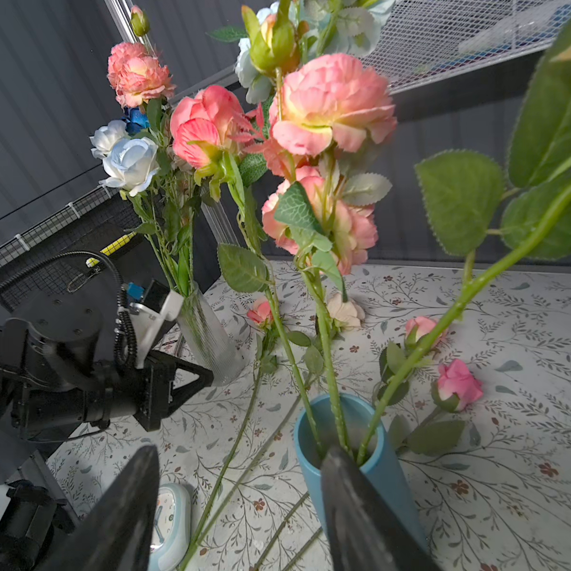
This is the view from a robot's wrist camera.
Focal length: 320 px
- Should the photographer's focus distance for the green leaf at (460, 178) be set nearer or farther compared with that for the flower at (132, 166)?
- nearer
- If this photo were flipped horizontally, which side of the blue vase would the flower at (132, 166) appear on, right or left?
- right
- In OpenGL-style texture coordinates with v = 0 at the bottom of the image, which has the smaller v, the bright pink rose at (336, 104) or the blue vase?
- the blue vase
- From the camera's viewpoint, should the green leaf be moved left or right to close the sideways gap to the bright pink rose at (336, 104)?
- left
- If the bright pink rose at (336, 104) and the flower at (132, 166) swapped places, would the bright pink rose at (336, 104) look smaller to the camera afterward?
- yes
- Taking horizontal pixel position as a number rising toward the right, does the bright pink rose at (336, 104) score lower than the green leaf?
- yes
